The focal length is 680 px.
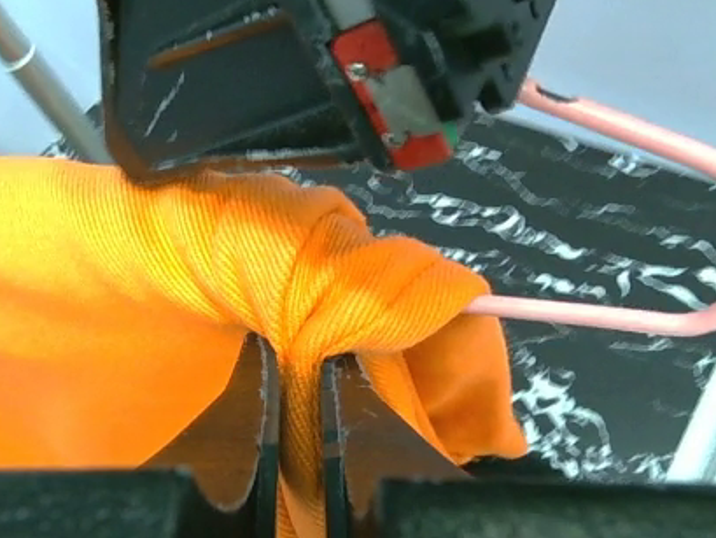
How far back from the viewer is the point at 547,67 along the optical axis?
0.621 metres

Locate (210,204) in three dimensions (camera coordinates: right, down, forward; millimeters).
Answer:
(-31, -14, 142)

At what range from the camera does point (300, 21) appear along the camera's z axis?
3.26 inches

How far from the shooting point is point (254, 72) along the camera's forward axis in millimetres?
113

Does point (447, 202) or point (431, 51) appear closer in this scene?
point (431, 51)

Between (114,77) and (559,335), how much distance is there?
458 millimetres

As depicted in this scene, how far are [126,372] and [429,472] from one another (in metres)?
0.114

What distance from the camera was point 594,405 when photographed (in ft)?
1.632

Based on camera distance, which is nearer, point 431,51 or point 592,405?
point 431,51

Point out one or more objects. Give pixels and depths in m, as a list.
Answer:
- orange trousers [18,295]: 0.165 m

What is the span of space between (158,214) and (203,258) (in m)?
0.017

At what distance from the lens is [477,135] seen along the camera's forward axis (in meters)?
0.664

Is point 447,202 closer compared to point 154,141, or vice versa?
point 154,141

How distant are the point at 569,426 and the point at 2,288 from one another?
41.9 cm

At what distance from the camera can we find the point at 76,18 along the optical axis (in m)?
0.747

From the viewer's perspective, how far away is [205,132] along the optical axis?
0.422 ft

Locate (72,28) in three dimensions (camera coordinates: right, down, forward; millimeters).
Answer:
(-322, -270, 747)

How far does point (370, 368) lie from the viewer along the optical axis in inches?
5.16
